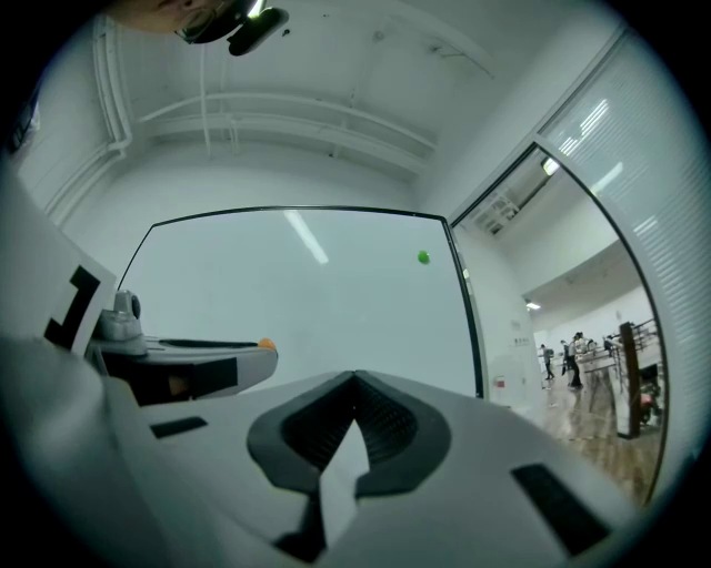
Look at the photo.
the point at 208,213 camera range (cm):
42.9
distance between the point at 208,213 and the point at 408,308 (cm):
67.5
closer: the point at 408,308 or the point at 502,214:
point at 408,308
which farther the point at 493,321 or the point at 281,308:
point at 493,321
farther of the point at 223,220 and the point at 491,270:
point at 491,270
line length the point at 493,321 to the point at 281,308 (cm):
216.0
